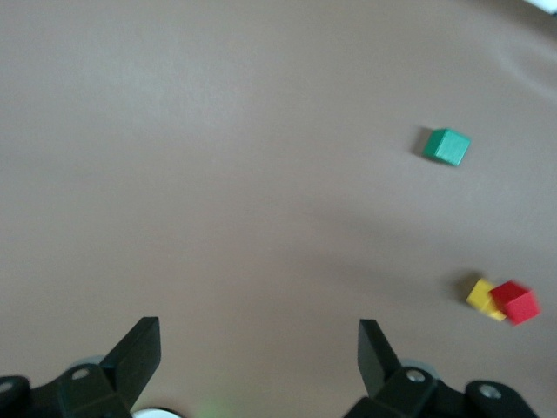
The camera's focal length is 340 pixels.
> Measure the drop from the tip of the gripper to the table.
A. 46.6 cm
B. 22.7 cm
A
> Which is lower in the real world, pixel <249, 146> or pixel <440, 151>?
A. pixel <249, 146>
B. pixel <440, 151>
A
